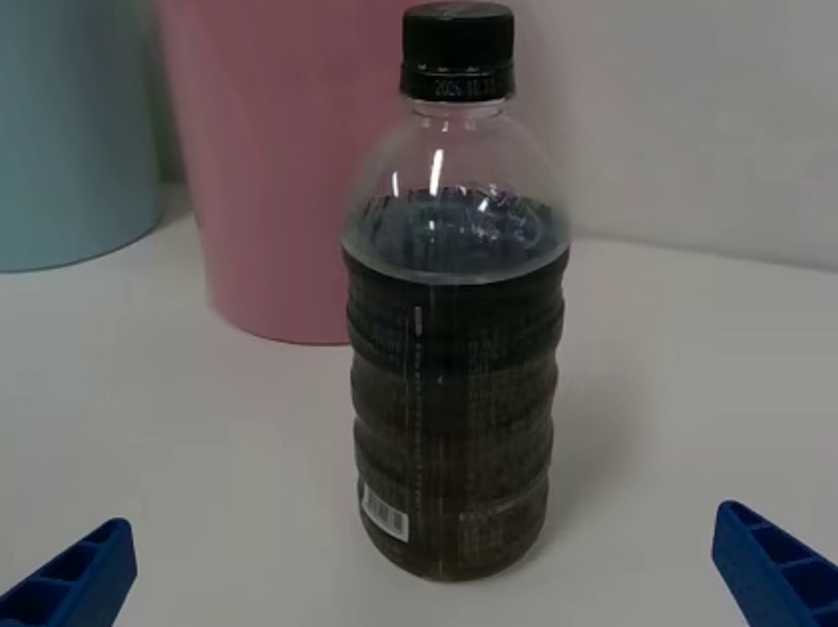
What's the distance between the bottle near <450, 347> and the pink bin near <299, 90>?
172 millimeters
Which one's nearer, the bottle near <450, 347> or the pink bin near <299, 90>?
the bottle
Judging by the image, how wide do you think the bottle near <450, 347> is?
65 millimeters
